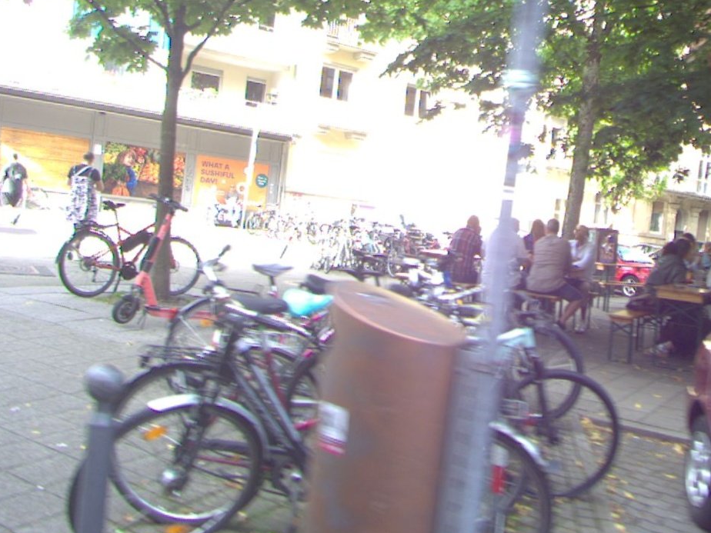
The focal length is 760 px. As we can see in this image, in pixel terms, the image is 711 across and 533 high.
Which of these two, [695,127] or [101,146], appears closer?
[695,127]

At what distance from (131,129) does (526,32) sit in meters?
27.8

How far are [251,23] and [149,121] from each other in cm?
2036

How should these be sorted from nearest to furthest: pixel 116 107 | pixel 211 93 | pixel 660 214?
pixel 116 107 < pixel 211 93 < pixel 660 214

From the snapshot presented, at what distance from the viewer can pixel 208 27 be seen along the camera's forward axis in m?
8.36

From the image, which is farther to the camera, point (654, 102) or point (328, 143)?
point (328, 143)

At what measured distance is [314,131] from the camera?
3037 centimetres

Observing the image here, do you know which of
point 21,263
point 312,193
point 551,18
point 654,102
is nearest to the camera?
point 551,18

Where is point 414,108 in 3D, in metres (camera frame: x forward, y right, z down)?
(37.46, 3.02, -7.58)

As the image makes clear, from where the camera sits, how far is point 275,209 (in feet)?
89.1

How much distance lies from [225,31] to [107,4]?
1.39 metres

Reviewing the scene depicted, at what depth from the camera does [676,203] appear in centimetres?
4066

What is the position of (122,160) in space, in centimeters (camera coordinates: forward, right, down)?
(2770, -791, -359)

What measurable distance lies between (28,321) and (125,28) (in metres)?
3.10

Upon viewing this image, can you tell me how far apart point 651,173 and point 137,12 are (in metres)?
7.11

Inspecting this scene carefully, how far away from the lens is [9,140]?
26.2 m

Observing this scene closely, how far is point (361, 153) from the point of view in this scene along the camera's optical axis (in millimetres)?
31881

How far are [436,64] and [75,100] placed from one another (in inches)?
749

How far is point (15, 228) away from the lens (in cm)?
1900

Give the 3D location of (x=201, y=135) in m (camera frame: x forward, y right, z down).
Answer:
(28.83, -5.48, -4.64)

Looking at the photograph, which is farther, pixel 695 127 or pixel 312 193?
pixel 312 193

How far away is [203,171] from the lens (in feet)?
95.1

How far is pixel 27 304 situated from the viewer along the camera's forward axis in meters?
8.11
